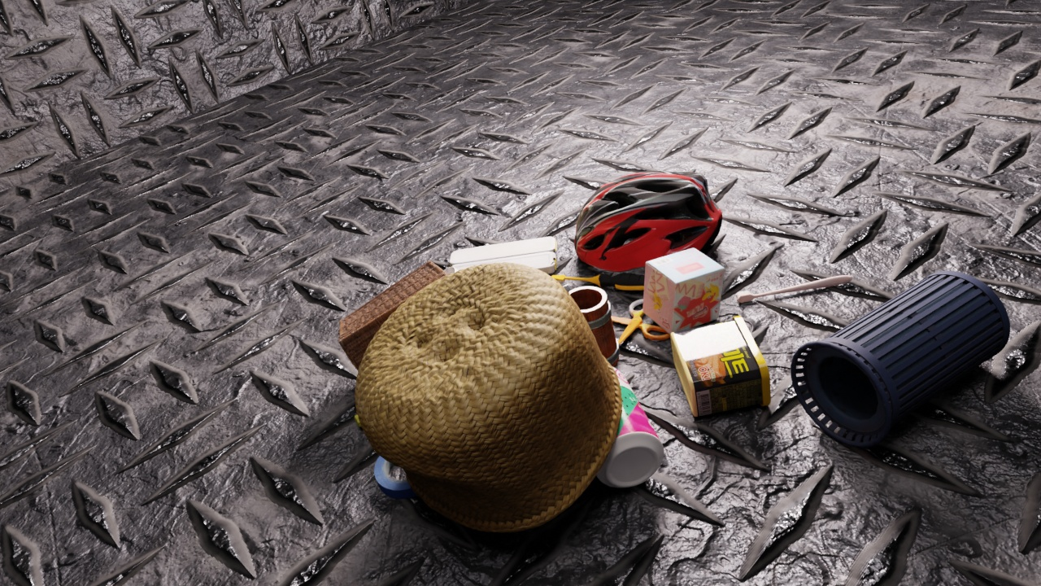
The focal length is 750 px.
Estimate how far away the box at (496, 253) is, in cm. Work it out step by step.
Edge pixels: (449, 255), (556, 255)
True size ≈ 20.2 cm
Size in the image = 556 − 449 = 107 px
Depth = focal length × true size ÷ size in the image = 750 × 20.2 ÷ 107 = 141.6 cm
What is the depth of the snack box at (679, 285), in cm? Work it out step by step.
Edge pixels: (684, 250), (684, 330)
True size ≈ 12.3 cm
Size in the image = 330 − 250 = 80 px
Depth = focal length × true size ÷ size in the image = 750 × 12.3 ÷ 80 = 115.3 cm
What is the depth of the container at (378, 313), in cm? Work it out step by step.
Edge pixels: (431, 261), (345, 352)
True size ≈ 19.3 cm
Size in the image = √((431 − 345)² + (352 − 261)²) = 125 px
Depth = focal length × true size ÷ size in the image = 750 × 19.3 ÷ 125 = 115.8 cm
